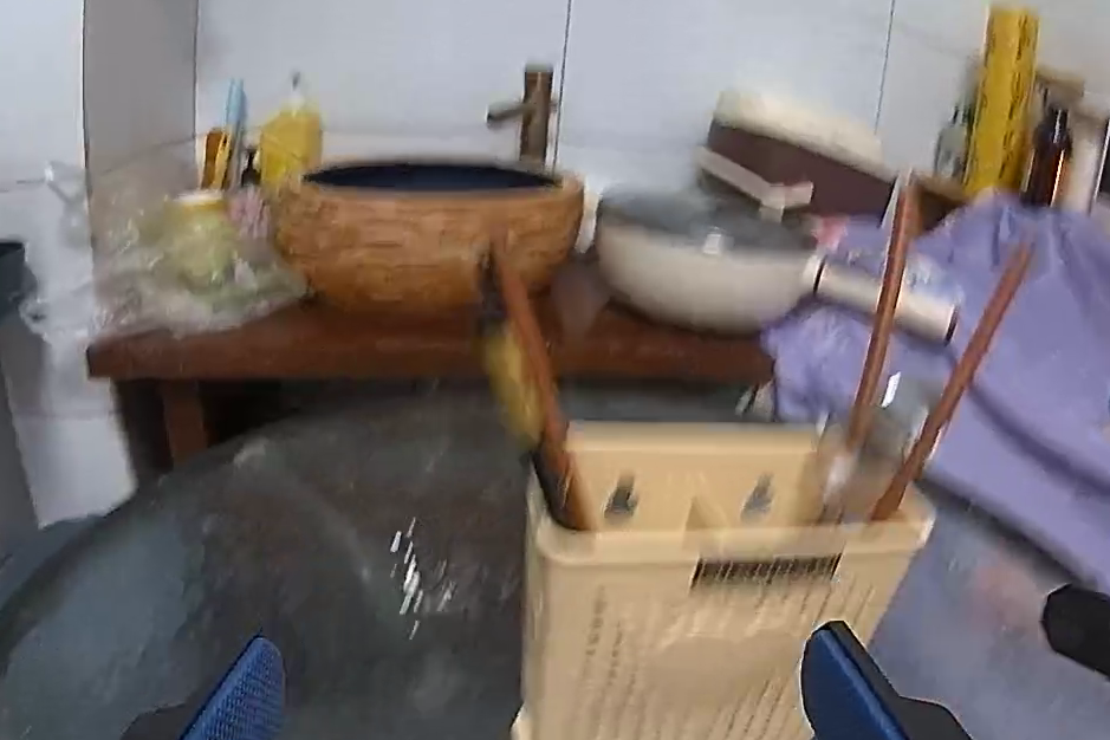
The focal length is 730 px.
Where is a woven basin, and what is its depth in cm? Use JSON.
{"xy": [371, 232], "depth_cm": 72.6}
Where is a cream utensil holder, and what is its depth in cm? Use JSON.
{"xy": [667, 627], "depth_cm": 23.5}
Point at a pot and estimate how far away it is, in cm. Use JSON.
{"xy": [700, 264], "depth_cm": 77.1}
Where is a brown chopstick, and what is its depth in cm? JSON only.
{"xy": [956, 387], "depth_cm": 23.6}
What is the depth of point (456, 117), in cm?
106.6
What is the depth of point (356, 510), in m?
0.487
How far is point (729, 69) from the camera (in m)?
1.082
